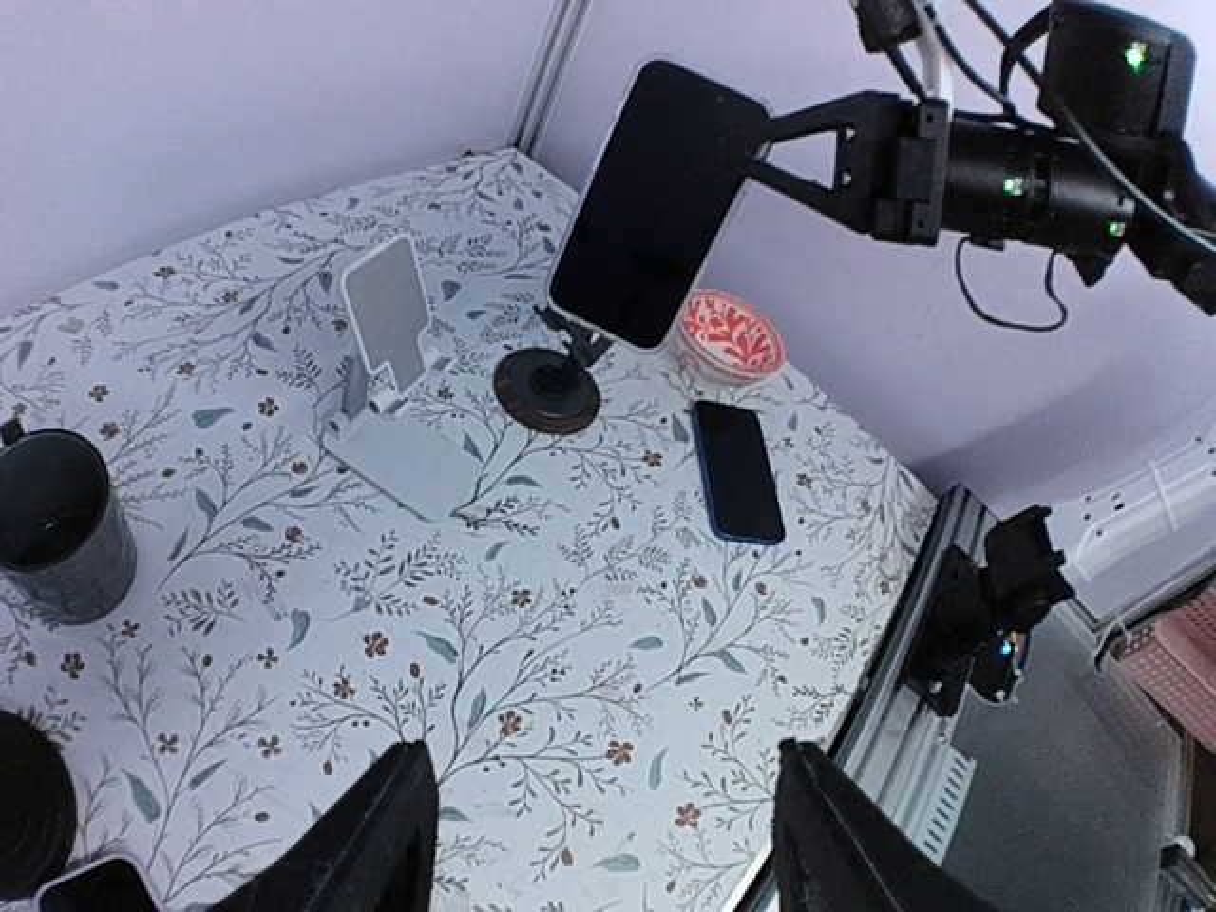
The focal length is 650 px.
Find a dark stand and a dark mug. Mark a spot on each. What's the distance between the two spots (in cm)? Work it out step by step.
Dark stand: at (546, 390), depth ≈ 53.8 cm
Dark mug: at (65, 532), depth ≈ 31.5 cm
Offset in the image plane ≈ 31.5 cm
Depth offset = 53.8 − 31.5 = 22.3 cm
Total distance = √(offset in the image plane² + depth offset²) = √(31.5² + 22.3²) = 38.6 cm
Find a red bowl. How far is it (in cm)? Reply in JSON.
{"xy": [719, 323], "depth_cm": 65.3}
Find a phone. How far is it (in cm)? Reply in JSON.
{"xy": [656, 204], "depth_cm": 31.0}
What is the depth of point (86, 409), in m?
0.377
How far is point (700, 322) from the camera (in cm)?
64.5
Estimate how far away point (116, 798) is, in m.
0.252
